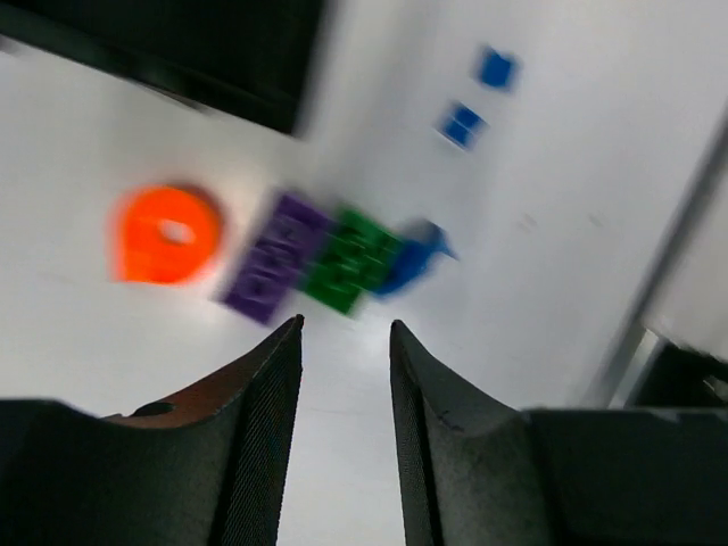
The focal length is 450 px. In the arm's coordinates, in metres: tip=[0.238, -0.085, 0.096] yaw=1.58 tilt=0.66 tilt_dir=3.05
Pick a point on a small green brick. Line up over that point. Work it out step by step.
Small green brick: at (353, 266)
Where the gripper would land: (340, 280)
Error right in the picture ≈ 0.006 m
Error up in the picture ≈ 0.007 m
Picture right, in the arm's axes = (cos(yaw), sin(yaw)) = (cos(1.58), sin(1.58)) = (-0.009, 1.000)
Picture up, in the arm's axes = (-sin(yaw), cos(yaw)) = (-1.000, -0.009)
Move = error right · picture right + error up · picture up = 0.006 · (-0.009, 1.000) + 0.007 · (-1.000, -0.009) = (-0.007, 0.006) m
Target = tip + move = (0.238, -0.085) + (-0.007, 0.006) = (0.231, -0.079) m
Length of the move = √((-0.007)² + 0.006²) = 0.009 m
Lined up to begin with (within 0.02 m)? 0.009 < 0.02, so yes
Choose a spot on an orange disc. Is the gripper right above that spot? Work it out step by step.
Orange disc: at (171, 228)
Where the gripper would land: (340, 280)
Error right in the picture ≈ -0.082 m
Error up in the picture ≈ 0.025 m
Picture right, in the arm's axes = (cos(yaw), sin(yaw)) = (cos(1.58), sin(1.58)) = (-0.009, 1.000)
Picture up, in the arm's axes = (-sin(yaw), cos(yaw)) = (-1.000, -0.009)
Move = error right · picture right + error up · picture up = -0.082 · (-0.009, 1.000) + 0.025 · (-1.000, -0.009) = (-0.024, -0.082) m
Target = tip + move = (0.238, -0.085) + (-0.024, -0.082) = (0.214, -0.167) m
Length of the move = √((-0.024)² + (-0.082)²) = 0.085 m
Lined up (within 0.02 m)? 0.085 ≥ 0.02, so no
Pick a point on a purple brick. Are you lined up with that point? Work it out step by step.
Purple brick: at (297, 230)
Where the gripper would land: (340, 280)
Error right in the picture ≈ -0.021 m
Error up in the picture ≈ 0.024 m
Picture right, in the arm's axes = (cos(yaw), sin(yaw)) = (cos(1.58), sin(1.58)) = (-0.009, 1.000)
Picture up, in the arm's axes = (-sin(yaw), cos(yaw)) = (-1.000, -0.009)
Move = error right · picture right + error up · picture up = -0.021 · (-0.009, 1.000) + 0.024 · (-1.000, -0.009) = (-0.024, -0.021) m
Target = tip + move = (0.238, -0.085) + (-0.024, -0.021) = (0.214, -0.106) m
Length of the move = √((-0.024)² + (-0.021)²) = 0.032 m
Lined up (within 0.02 m)? 0.032 ≥ 0.02, so no
